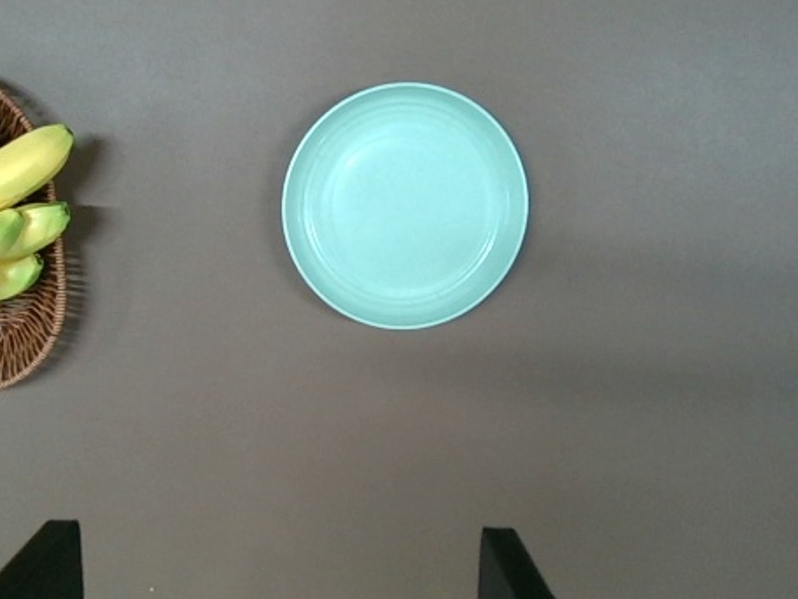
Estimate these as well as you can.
Input: Compared with the jaws, is the mint-green plate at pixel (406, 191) on the left or the right?
Output: right
Input: Teleop question: on the wrist feed, do I drive up or down to aim at the mint-green plate?
Output: up
